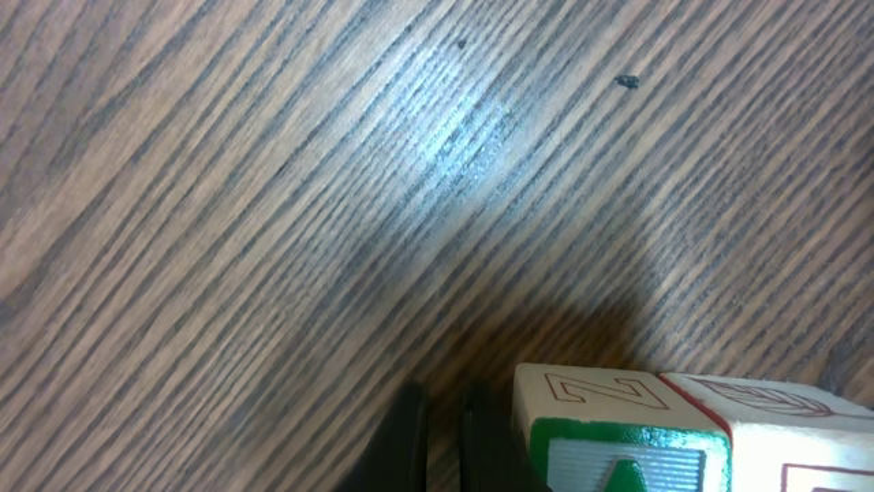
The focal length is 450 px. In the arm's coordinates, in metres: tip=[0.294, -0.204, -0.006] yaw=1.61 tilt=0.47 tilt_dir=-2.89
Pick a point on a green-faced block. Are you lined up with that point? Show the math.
Green-faced block: at (622, 458)
Going straight down, the gripper lands at: (436, 399)
Error right in the image: about 0.032 m
Error up in the image: about 0.001 m
Image right, in the arm's axes = (cos(yaw), sin(yaw)) = (cos(1.61), sin(1.61)) = (-0.039, 0.999)
Image up, in the arm's axes = (-sin(yaw), cos(yaw)) = (-0.999, -0.039)
Move = error right * image right + error up * image up = 0.032 * (-0.039, 0.999) + 0.001 * (-0.999, -0.039) = (-0.002, 0.032) m
Goal = tip + move = (0.294, -0.204) + (-0.002, 0.032) = (0.292, -0.172) m
Length of the move = sqrt((-0.002)^2 + 0.032^2) = 0.032 m
Lined up (within 0.02 m)? 0.032 >= 0.02, so no
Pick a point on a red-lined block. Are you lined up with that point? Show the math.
Red-lined block: at (792, 425)
Going straight down, the gripper lands at: (436, 399)
Error right in the image: about 0.058 m
Error up in the image: about 0.006 m, ignoring height (the point only appears below the landing spot because of the viewpoint)
Image right, in the arm's axes = (cos(yaw), sin(yaw)) = (cos(1.61), sin(1.61)) = (-0.039, 0.999)
Image up, in the arm's axes = (-sin(yaw), cos(yaw)) = (-0.999, -0.039)
Move = error right * image right + error up * image up = 0.058 * (-0.039, 0.999) + 0.006 * (-0.999, -0.039) = (-0.008, 0.058) m
Goal = tip + move = (0.294, -0.204) + (-0.008, 0.058) = (0.286, -0.146) m
Length of the move = sqrt((-0.008)^2 + 0.058^2) = 0.059 m
Lined up (within 0.02 m)? 0.059 >= 0.02, so no
